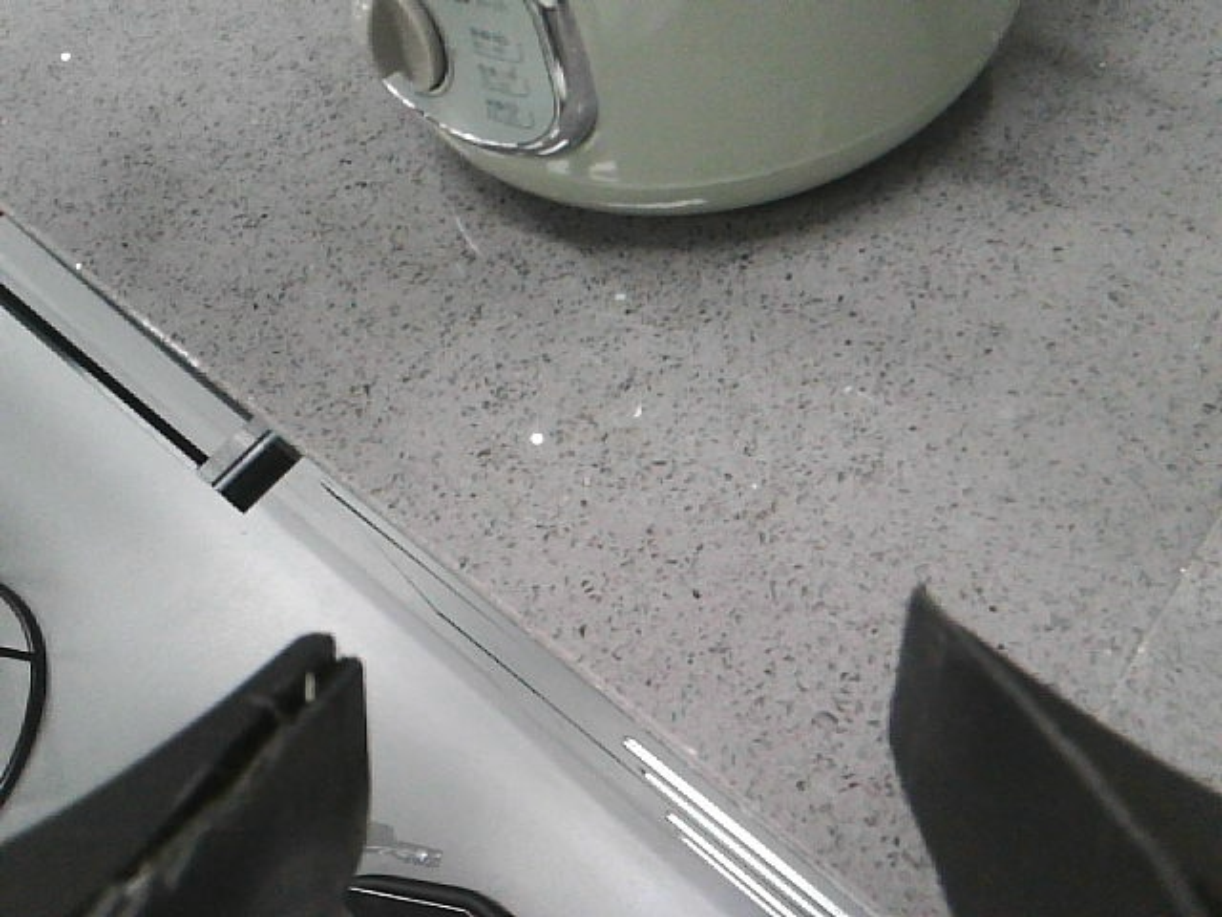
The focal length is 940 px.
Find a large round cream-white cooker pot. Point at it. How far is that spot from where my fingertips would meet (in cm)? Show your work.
Where the fingertips would meet: pixel (628, 694), depth ≈ 11.7 cm
Large round cream-white cooker pot: pixel (638, 106), depth ≈ 28.8 cm
Forward = object depth − fingertip depth = 28.8 − 11.7 = 17.1 cm
Right of the fingertips ≈ 0.7 cm
Down from the fingertips ≈ -13.3 cm
Total distance = √(forward² + right² + down²) = √(17.1² + 0.7² + (-13.3)²) = 21.7 cm
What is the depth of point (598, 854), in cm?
100.8
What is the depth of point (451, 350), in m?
0.34
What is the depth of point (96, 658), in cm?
117.0
